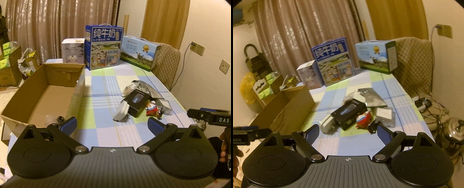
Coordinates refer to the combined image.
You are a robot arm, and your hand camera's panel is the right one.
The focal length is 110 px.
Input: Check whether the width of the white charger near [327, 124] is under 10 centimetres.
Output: Yes.
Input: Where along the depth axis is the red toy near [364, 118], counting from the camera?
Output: 35.6 centimetres.
